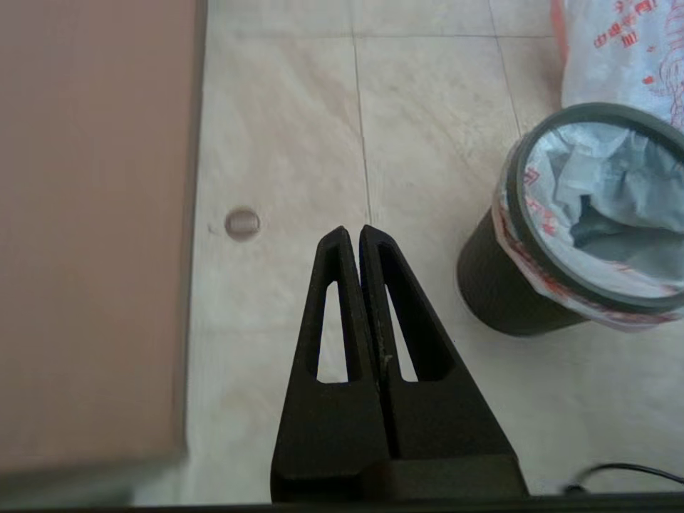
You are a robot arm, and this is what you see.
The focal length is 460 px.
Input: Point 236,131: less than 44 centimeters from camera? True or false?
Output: False.
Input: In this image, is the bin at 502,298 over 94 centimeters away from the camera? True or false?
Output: False.
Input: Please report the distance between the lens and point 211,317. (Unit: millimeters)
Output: 707 millimeters.
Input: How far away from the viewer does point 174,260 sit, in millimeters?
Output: 637 millimeters.
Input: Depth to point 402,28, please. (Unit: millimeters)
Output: 986 millimeters.
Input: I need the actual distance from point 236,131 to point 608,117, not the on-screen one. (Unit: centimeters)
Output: 58.2 centimeters.
